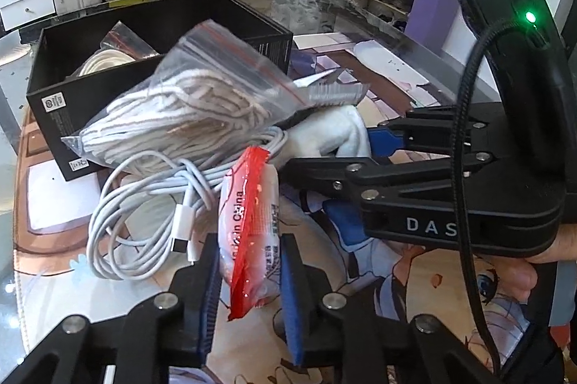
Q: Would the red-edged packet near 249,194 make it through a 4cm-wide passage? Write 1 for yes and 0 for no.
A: 1
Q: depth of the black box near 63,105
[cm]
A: 14.5cm.
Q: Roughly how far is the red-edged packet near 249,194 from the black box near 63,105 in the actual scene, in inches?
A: 4.6in.
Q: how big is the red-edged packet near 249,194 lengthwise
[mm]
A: 59mm.
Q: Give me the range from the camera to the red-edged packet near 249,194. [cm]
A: 10.7cm.
